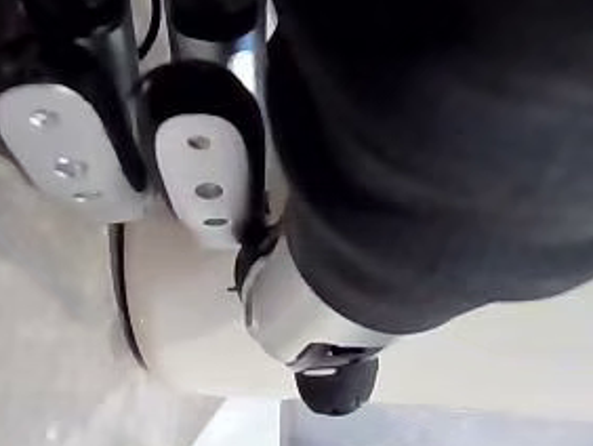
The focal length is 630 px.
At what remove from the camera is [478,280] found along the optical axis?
0.198 feet

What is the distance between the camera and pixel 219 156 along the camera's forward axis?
94 millimetres

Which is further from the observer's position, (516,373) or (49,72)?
(516,373)

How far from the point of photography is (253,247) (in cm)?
11.1

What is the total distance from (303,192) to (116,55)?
1.49 inches

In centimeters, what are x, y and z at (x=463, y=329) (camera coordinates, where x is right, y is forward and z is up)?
(3.6, 13.4, -2.3)

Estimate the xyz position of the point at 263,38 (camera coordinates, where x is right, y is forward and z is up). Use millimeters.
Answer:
(-5, 99, 28)

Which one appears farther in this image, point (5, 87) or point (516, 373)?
point (516, 373)

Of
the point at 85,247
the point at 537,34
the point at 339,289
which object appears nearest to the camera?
the point at 537,34

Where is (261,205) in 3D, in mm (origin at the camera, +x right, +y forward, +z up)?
(-6, 107, 3)

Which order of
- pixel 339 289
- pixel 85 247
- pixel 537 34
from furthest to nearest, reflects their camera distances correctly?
pixel 85 247
pixel 339 289
pixel 537 34

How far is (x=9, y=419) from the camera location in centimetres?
8.2

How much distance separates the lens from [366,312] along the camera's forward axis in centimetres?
7.6

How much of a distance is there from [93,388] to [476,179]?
0.278ft

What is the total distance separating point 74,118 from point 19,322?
2.8 cm

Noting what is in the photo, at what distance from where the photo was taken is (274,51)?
0.201 feet

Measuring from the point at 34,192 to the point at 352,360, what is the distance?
0.056 metres

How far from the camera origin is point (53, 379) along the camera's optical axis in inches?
3.73

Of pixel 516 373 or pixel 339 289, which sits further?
pixel 516 373

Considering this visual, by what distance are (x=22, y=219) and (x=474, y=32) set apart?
6.6cm

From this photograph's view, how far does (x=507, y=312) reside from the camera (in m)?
0.132

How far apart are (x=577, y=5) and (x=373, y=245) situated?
0.028 m

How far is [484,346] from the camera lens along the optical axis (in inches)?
5.27
